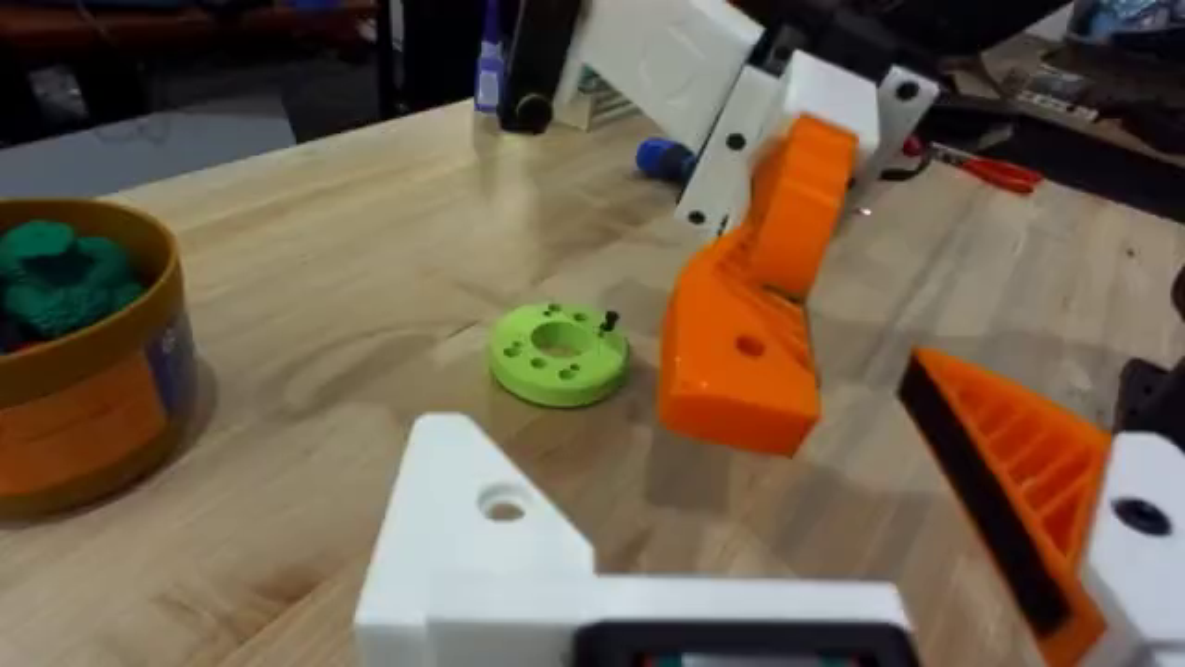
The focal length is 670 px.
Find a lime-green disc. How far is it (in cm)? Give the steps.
Position in the image: (560, 352)
Edges: (489, 356), (628, 356)
Apparent size = 628 - 489 = 139 px
Real size ≈ 8.6 cm
Distance from the camera = focal length * real size / apparent size = 670 * 8.6 / 139 = 41.5 cm
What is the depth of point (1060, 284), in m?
0.626
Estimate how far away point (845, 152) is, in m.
0.199
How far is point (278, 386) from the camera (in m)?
0.395
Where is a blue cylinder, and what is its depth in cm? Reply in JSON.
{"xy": [658, 156], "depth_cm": 67.2}
